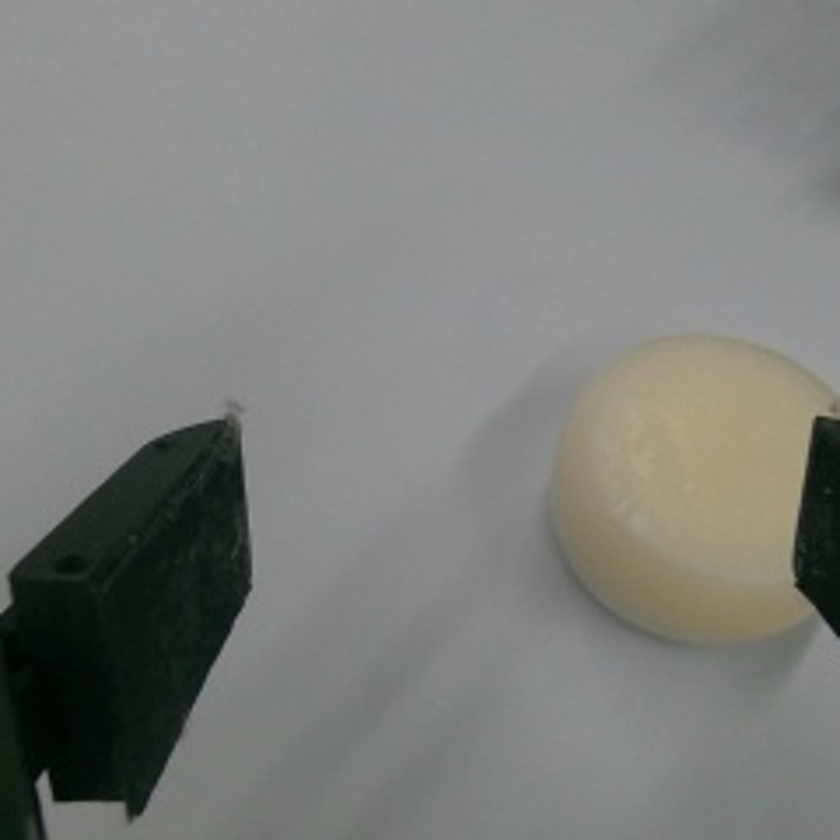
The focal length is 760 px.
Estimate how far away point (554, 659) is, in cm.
16.5
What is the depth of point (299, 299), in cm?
21.5
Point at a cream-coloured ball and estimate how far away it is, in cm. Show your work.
Pixel: (677, 467)
Edge pixels: (667, 634), (714, 336)
Size in pixels = √((714 − 667)² + (634 − 336)²) = 302 px
Physical size ≈ 6.6 cm
Distance from the camera = focal length × physical size ÷ size in pixels = 760 × 6.6 ÷ 302 = 16.6 cm
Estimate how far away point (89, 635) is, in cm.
6.5
